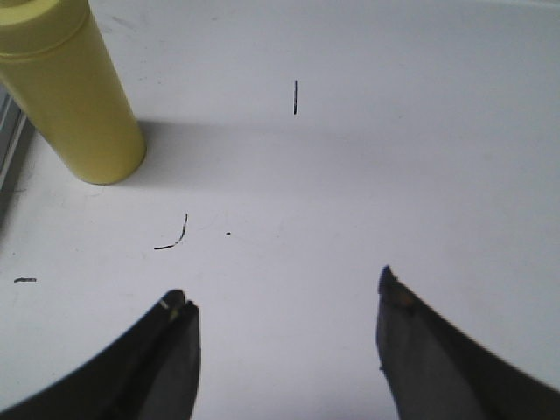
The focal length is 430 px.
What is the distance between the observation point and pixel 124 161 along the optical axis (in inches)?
13.19

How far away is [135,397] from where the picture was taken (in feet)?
0.237

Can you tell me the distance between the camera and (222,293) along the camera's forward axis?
0.318m

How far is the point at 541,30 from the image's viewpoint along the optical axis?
456mm

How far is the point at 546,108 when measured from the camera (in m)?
0.411

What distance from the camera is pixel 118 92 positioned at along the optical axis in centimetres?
29.1

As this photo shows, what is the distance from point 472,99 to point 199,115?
255 mm

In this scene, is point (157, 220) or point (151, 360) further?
point (157, 220)

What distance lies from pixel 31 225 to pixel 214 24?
0.825 ft

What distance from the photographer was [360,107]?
0.400 metres

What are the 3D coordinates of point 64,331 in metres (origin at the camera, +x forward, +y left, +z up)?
(0.301, 0.147, -0.091)

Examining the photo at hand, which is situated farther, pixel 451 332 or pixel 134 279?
pixel 134 279

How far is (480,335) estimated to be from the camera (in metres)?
0.315

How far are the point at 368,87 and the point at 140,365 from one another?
1.235 feet

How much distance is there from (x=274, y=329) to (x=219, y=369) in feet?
0.151

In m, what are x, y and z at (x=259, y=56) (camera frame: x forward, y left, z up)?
(0.419, 0.017, 0.139)

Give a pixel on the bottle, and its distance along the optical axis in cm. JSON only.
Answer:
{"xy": [73, 92], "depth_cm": 25.1}

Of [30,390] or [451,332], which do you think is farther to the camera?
[30,390]
